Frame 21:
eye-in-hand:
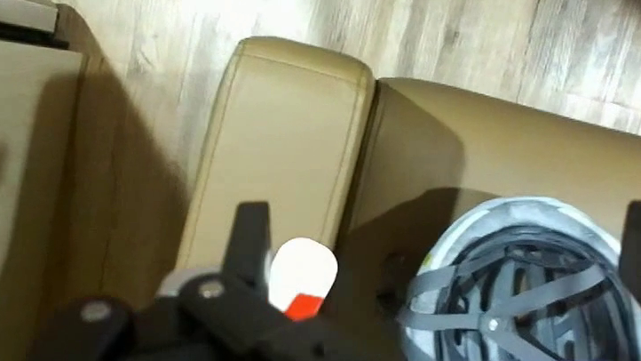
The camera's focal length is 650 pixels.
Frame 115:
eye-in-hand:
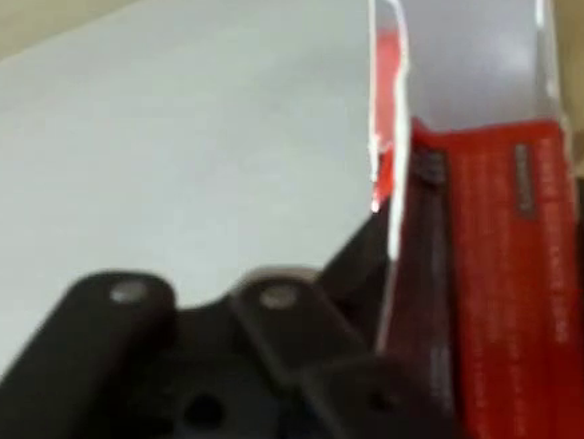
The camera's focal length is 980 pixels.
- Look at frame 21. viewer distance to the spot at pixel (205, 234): 46.0 cm
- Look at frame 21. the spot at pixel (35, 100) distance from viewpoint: 104.2 cm
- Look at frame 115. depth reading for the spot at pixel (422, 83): 16.6 cm
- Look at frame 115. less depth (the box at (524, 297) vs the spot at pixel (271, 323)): The spot at pixel (271, 323)
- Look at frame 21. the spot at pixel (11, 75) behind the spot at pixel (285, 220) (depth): 50.5 cm
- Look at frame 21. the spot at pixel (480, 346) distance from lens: 62.2 cm
